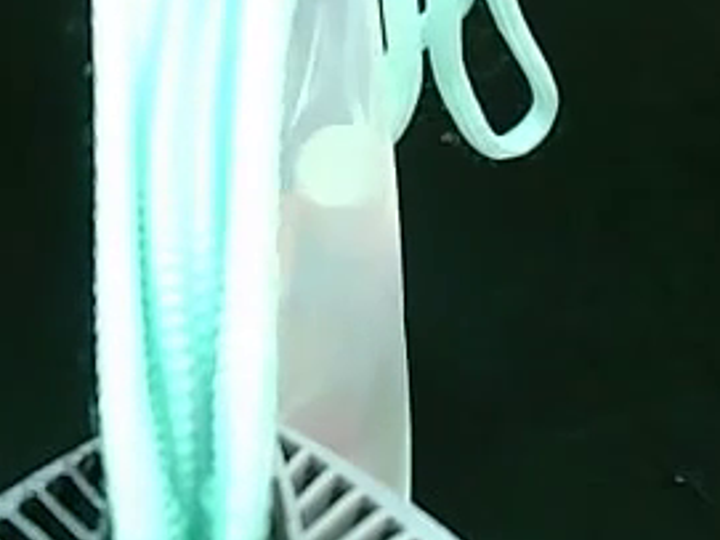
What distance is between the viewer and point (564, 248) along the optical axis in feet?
1.148

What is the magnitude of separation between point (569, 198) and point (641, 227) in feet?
0.074

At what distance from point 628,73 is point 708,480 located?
4.91 inches

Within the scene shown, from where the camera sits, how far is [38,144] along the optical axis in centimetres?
42.2

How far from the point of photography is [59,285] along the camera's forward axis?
399mm

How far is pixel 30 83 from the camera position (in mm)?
434

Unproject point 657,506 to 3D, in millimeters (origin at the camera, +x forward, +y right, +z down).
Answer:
(317, 77, 61)

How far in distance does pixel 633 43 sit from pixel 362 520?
28.4cm

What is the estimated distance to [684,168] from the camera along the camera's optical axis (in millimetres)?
351

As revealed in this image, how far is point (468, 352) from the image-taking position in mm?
346

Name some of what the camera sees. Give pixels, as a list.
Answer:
- pouch (213, 144)
- mint clip (468, 35)

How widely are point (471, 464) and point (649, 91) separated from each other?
0.124 meters

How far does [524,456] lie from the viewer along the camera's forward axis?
0.331 metres

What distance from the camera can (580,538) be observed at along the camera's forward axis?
1.048ft

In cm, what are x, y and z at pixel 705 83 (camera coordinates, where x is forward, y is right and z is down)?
(35.9, 10.1, -5.5)
